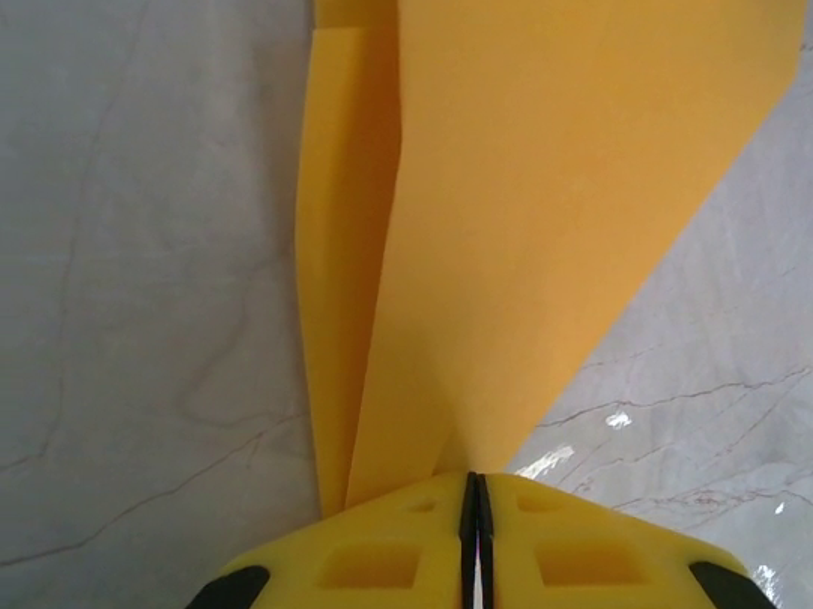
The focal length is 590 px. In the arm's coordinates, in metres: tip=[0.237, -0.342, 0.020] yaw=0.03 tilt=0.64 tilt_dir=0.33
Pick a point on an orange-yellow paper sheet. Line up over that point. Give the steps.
Orange-yellow paper sheet: pixel (594, 62)
Where the gripper would land: (466, 493)
Gap right in the image ≈ 0.022 m
Gap up in the image ≈ 0.066 m
Image right, in the arm's axes = (cos(yaw), sin(yaw)) = (cos(0.03), sin(0.03)) = (1.000, 0.030)
Image up, in the arm's axes = (-sin(yaw), cos(yaw)) = (-0.030, 1.000)
Move = gap right × image right + gap up × image up = 0.022 × (1.000, 0.030) + 0.066 × (-0.030, 1.000) = (0.020, 0.067) m
Target = tip + move = (0.237, -0.342) + (0.020, 0.067) = (0.257, -0.275) m
Length of the move = √(0.020² + 0.067²) = 0.070 m
Lined up before the move (within 0.02 m)? 0.070 ≥ 0.02, so no
